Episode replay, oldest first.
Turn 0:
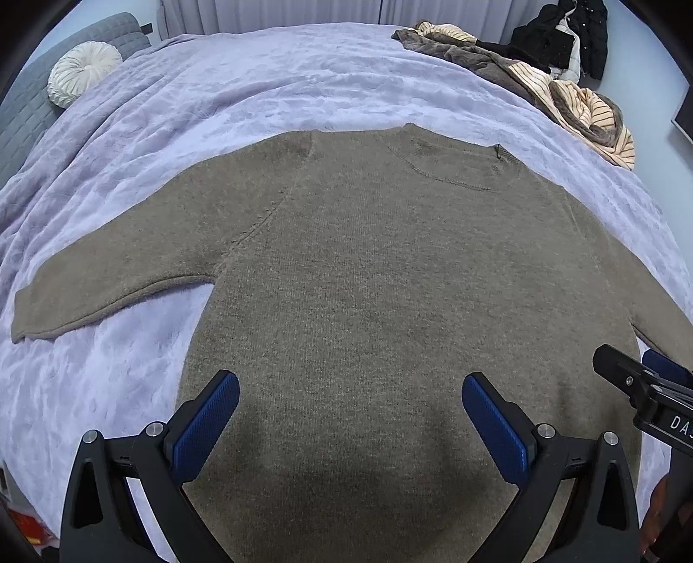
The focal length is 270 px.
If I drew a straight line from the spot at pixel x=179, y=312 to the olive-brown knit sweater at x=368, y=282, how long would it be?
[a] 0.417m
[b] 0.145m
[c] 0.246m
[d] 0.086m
b
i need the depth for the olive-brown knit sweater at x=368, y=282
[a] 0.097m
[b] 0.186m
b
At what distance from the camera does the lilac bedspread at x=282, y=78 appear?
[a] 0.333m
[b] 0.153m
a
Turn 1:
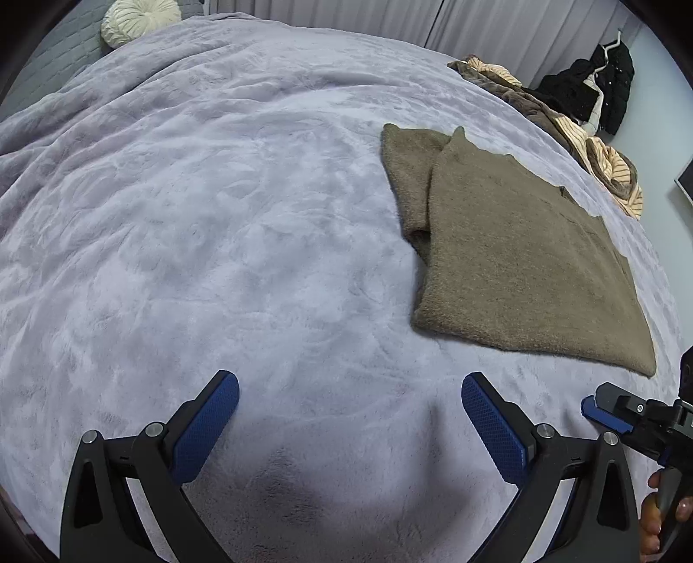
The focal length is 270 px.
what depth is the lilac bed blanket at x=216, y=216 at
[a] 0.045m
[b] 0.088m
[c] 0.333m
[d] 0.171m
d
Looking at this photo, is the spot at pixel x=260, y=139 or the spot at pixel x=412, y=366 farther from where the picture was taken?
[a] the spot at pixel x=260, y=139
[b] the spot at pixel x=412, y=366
a
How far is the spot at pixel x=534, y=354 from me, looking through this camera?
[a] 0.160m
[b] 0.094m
a
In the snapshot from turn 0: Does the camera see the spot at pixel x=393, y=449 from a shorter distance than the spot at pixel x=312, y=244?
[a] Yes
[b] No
a
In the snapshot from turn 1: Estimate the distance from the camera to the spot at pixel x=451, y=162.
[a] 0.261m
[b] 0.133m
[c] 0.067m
a
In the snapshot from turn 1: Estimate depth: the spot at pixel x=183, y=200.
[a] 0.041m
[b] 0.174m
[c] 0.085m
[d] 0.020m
b
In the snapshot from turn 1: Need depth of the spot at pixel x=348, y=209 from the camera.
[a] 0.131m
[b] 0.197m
b
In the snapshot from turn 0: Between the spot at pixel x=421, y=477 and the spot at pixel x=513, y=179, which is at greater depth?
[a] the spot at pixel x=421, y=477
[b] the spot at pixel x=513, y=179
b
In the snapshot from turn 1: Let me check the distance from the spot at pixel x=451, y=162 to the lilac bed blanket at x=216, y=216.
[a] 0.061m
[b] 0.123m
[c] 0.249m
c
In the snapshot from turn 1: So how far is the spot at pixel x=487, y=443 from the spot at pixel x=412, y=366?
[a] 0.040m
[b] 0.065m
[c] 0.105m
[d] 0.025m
b
